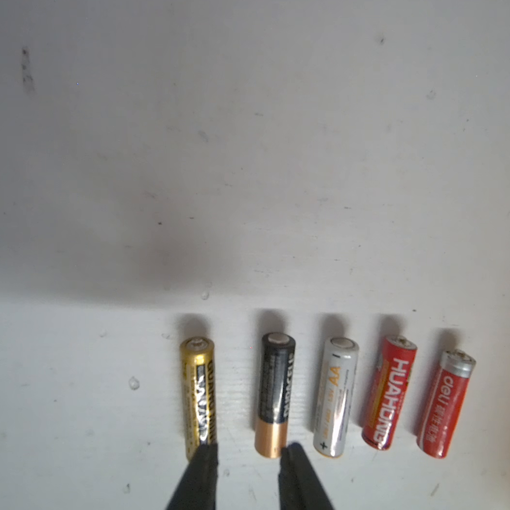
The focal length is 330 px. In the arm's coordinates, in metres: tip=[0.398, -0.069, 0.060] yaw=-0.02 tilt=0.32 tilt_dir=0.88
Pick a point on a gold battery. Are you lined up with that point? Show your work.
Gold battery: at (195, 347)
Spot straight below the gripper: (230, 374)
Gap right in the picture ≈ -0.014 m
Gap up in the picture ≈ 0.017 m
Picture right, in the arm's axes = (cos(yaw), sin(yaw)) = (cos(-0.02), sin(-0.02)) = (1.000, -0.020)
Picture up, in the arm's axes = (-sin(yaw), cos(yaw)) = (0.020, 1.000)
Move = gap right × picture right + gap up × picture up = -0.014 × (1.000, -0.020) + 0.017 × (0.020, 1.000) = (-0.014, 0.017) m
Goal = tip + move = (0.398, -0.069) + (-0.014, 0.017) = (0.384, -0.052) m
Length of the move = √((-0.014)² + 0.017²) = 0.022 m
Lined up (within 0.02 m)? 0.022 ≥ 0.02, so no
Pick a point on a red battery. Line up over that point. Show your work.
Red battery: at (397, 355)
Spot straight below the gripper: (230, 374)
Gap right in the picture ≈ 0.070 m
Gap up in the picture ≈ 0.007 m
Picture right, in the arm's axes = (cos(yaw), sin(yaw)) = (cos(-0.02), sin(-0.02)) = (1.000, -0.020)
Picture up, in the arm's axes = (-sin(yaw), cos(yaw)) = (0.020, 1.000)
Move = gap right × picture right + gap up × picture up = 0.070 × (1.000, -0.020) + 0.007 × (0.020, 1.000) = (0.070, 0.006) m
Goal = tip + move = (0.398, -0.069) + (0.070, 0.006) = (0.468, -0.063) m
Length of the move = √(0.070² + 0.006²) = 0.070 m
Already lined up (within 0.02 m)? 0.070 ≥ 0.02, so no
